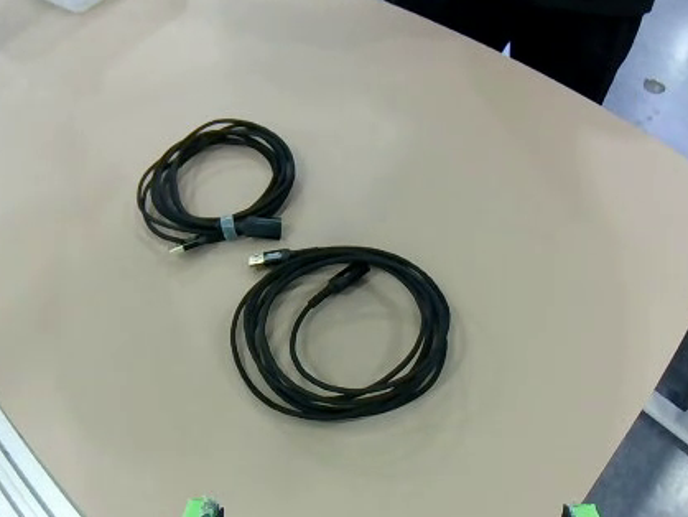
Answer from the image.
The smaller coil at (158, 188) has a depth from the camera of 0.511 metres.
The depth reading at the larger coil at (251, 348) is 0.449 metres.
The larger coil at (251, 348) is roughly 0.171 metres across.
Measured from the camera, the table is 0.513 metres away.
